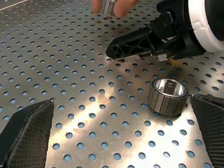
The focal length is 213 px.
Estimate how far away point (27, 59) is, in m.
0.269
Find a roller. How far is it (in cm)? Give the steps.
Position in the image: (168, 96)
Endpoints: (160, 114), (174, 79)
Apparent size = √((174 - 160)² + (114 - 79)²) = 38 px
Physical size ≈ 3.7 cm
Depth = focal length · physical size / apparent size = 213 · 3.7 / 38 = 20.7 cm
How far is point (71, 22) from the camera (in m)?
0.338
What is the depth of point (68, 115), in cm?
21.1
